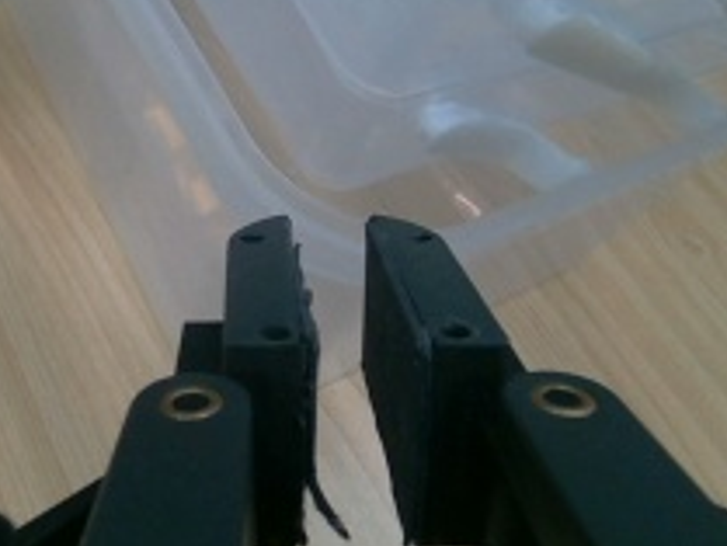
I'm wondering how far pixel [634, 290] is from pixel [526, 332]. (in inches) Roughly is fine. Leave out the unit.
2

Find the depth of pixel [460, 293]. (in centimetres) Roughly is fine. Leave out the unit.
9

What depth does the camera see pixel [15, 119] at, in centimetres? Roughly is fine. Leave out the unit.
24

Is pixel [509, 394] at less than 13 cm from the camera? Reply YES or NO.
YES.

